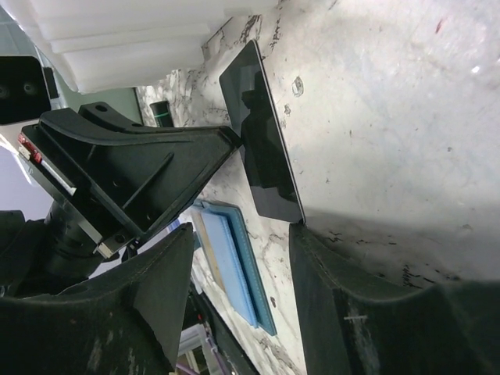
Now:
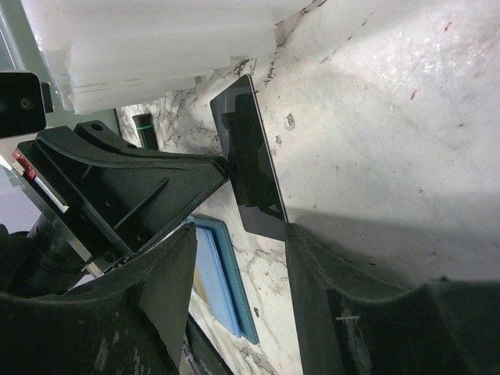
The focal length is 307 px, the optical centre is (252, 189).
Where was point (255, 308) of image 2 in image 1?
[272, 298]
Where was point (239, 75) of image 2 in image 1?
[245, 42]
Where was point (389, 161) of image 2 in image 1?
[410, 116]
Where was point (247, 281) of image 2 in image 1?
[262, 269]
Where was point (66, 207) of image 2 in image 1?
[74, 189]
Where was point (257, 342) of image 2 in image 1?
[275, 333]
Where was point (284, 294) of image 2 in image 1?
hidden
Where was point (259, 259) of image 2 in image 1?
[274, 245]
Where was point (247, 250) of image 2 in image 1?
[261, 236]
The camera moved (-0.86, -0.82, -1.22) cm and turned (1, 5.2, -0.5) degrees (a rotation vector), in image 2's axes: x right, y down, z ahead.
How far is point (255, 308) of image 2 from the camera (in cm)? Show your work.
Match in image 1: (272, 298)
Lens distortion: small
With the camera's turn undone = (272, 298) rotated by (-1, -5.2, 0.5) degrees = (243, 304)
Disparity in x = 243 - 255 = -12 px
Pixels from centre = 243 - 252 = -9 px
Depth = (focal length * move right - pixels from centre * move ahead) / disparity = (307 * (-0.86) - (-9) * (-1.22)) / (-12) = (-264.02 - 10.98) / (-12) = -275 / (-12) = 22.9 cm
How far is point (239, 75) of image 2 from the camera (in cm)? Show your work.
Match in image 1: (245, 42)
Lens distortion: small
With the camera's turn undone = (245, 42) rotated by (-1, -5.2, 0.5) degrees = (218, 48)
Disparity in y = 48 - 75 = -27 px
Pixels from centre = 48 - 189 = -141 px
Depth = (focal length * move down - pixels from centre * move ahead) / disparity = (307 * (-0.82) - (-141) * (-1.22)) / (-27) = (-251.74 - 172.02) / (-27) = -423.76 / (-27) = 15.7 cm
